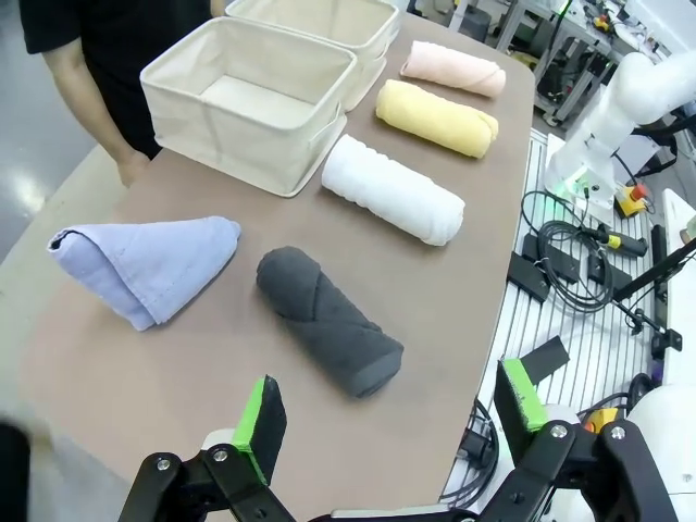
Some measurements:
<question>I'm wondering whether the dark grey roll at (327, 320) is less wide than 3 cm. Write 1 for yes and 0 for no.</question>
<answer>0</answer>
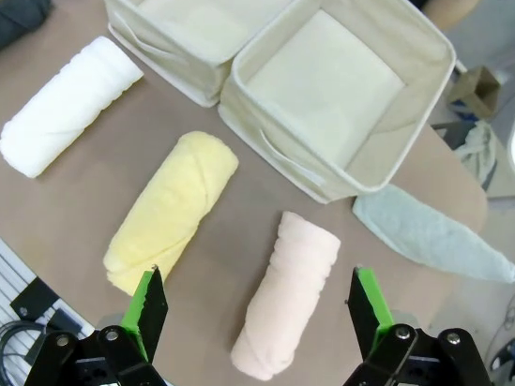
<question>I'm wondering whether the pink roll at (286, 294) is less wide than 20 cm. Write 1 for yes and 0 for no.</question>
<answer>1</answer>
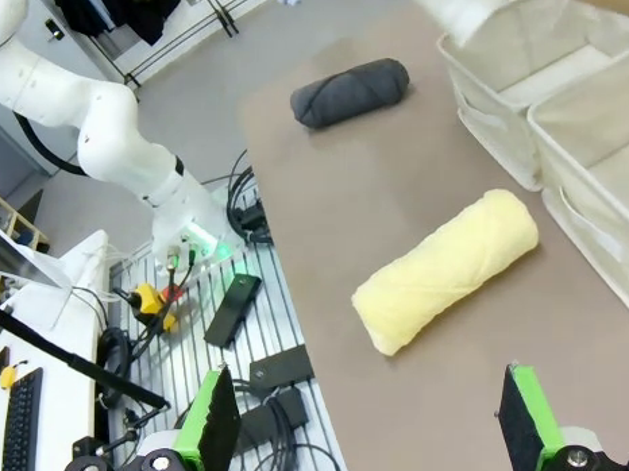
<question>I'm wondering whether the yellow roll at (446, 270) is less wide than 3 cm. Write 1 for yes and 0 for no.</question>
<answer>0</answer>
